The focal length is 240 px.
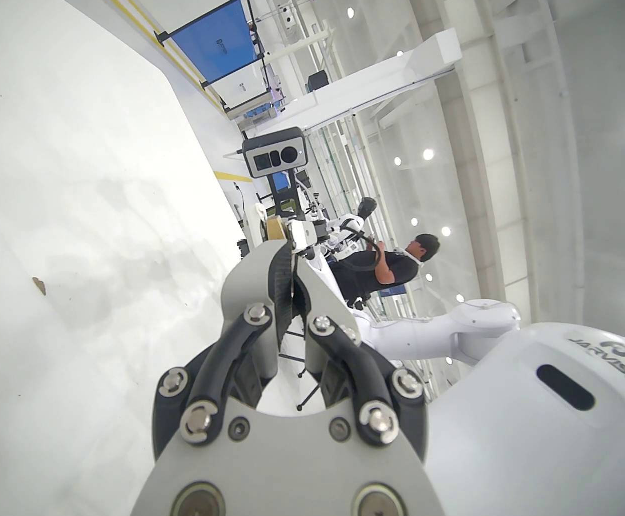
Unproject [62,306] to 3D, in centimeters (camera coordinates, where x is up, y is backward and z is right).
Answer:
(-3.7, -15.9, -19.1)

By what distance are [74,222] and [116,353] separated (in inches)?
4.92

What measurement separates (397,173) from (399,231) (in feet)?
4.235

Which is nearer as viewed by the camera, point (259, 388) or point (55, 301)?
point (259, 388)

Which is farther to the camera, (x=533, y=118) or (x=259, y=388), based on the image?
(x=533, y=118)

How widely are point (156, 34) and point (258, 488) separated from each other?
377.8 centimetres

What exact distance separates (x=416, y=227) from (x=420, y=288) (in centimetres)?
153.3

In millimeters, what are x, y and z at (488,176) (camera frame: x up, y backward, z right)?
(1112, -3331, 2410)

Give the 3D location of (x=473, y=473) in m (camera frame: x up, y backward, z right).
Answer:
(-0.239, -0.252, 0.181)

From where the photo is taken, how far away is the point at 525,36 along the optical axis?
2480 mm

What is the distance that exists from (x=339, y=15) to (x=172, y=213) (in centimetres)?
600.1

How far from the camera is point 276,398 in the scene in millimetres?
1999

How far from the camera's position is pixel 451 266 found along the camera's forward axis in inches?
198.64

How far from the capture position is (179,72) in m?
2.775

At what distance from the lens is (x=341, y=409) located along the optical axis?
6.4cm

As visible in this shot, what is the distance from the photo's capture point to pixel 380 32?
3.962 m

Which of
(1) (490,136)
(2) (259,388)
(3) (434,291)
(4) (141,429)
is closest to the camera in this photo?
(2) (259,388)

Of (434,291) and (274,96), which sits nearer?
(274,96)

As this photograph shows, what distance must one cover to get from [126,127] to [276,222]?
1.139 feet

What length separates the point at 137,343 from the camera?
0.214 m

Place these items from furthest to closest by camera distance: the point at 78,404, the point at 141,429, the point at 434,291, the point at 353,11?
the point at 434,291
the point at 353,11
the point at 141,429
the point at 78,404

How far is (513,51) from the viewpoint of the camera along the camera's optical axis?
2.665m

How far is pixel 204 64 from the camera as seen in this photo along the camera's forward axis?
3.194 meters
